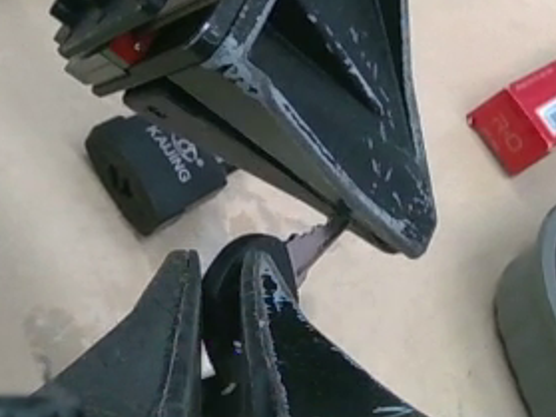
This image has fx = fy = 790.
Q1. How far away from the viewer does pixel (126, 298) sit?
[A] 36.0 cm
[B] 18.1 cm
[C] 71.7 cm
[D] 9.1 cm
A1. A

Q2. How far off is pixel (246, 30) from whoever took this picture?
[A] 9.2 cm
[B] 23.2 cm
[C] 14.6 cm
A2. C

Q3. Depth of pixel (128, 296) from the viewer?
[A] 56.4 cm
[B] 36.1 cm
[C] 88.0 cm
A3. B

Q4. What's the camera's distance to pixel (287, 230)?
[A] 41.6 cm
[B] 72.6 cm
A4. A

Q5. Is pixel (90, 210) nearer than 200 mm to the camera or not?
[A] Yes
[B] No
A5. B

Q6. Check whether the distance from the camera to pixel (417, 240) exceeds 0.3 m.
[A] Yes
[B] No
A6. B

